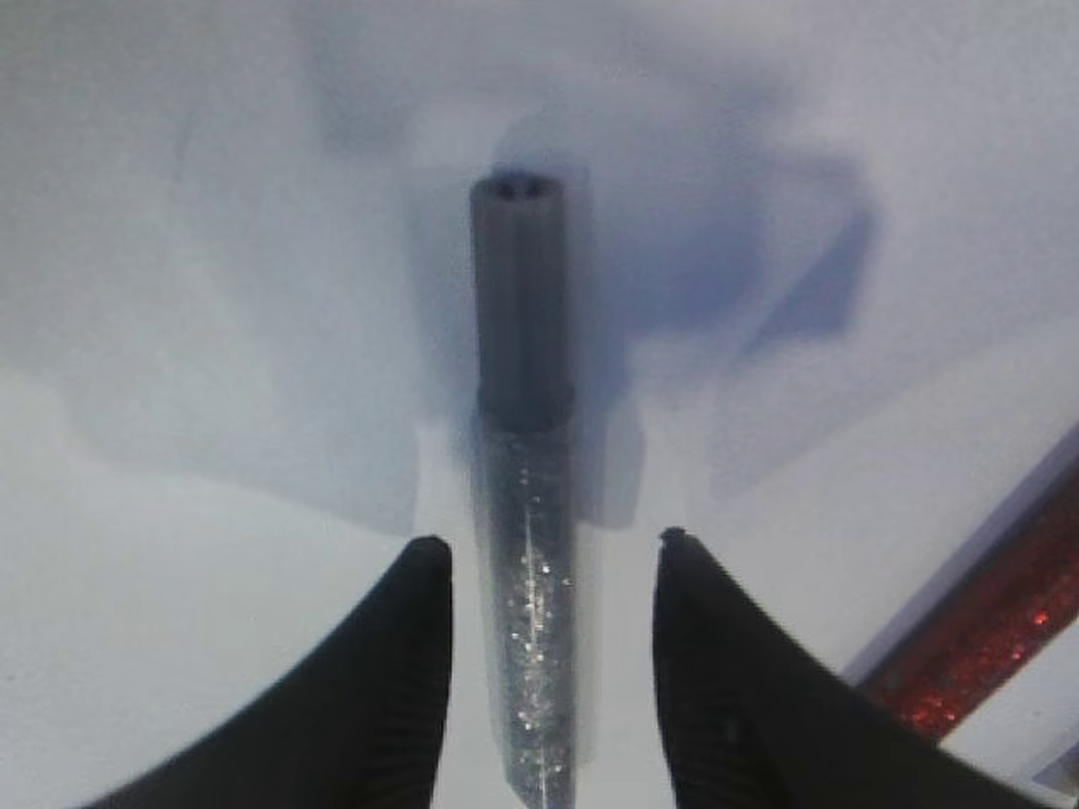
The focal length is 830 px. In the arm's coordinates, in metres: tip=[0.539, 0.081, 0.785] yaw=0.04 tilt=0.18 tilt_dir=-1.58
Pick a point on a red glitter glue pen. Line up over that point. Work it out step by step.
Red glitter glue pen: at (995, 626)
Spot straight below the gripper: (556, 536)
Gap right in the picture ≈ 0.075 m
Gap up in the picture ≈ -0.021 m
Picture right, in the arm's axes = (cos(yaw), sin(yaw)) = (cos(0.04), sin(0.04)) = (0.999, 0.040)
Picture up, in the arm's axes = (-sin(yaw), cos(yaw)) = (-0.040, 0.999)
Move = gap right × picture right + gap up × picture up = 0.075 × (0.999, 0.040) + (-0.021) × (-0.040, 0.999) = (0.076, -0.018) m
Target = tip + move = (0.539, 0.081) + (0.076, -0.018) = (0.615, 0.063) m
Distance to move = √(0.076² + (-0.018)²) = 0.078 m
Lined up already (within 0.02 m)? 0.078 ≥ 0.02, so no
